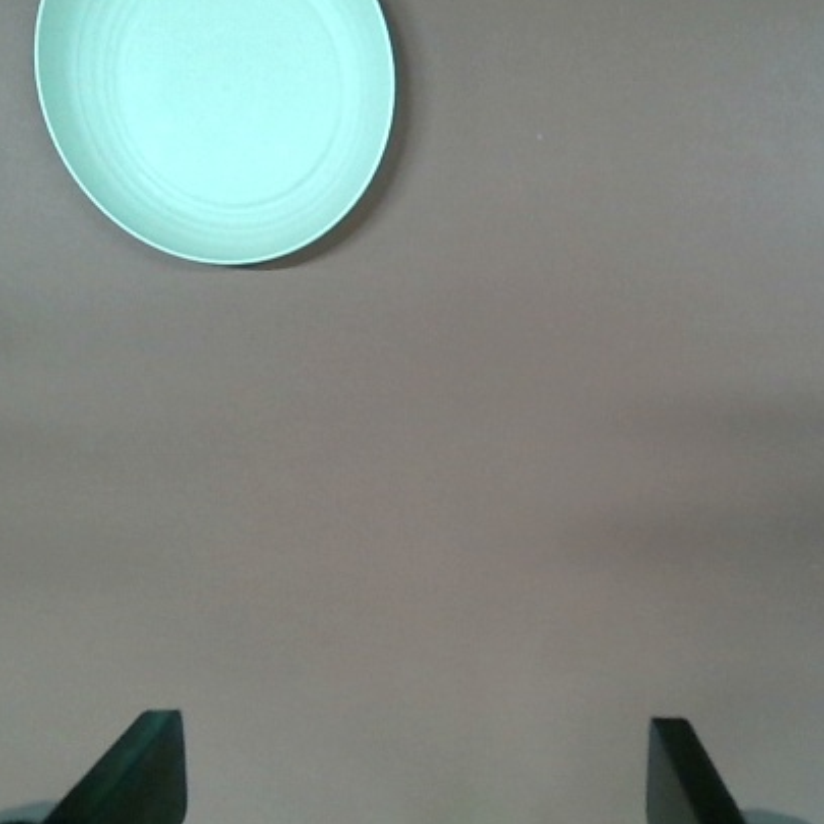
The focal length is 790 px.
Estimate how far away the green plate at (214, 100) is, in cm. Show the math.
Actual size ≈ 22.6 cm
Edges: (41, 109), (395, 109)
Size in pixels = 395 − 41 = 354 px
Distance = focal length × actual size ÷ size in pixels = 790 × 22.6 ÷ 354 = 50.4 cm
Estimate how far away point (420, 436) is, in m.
0.580
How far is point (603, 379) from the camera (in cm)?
56.8
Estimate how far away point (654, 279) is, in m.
0.550
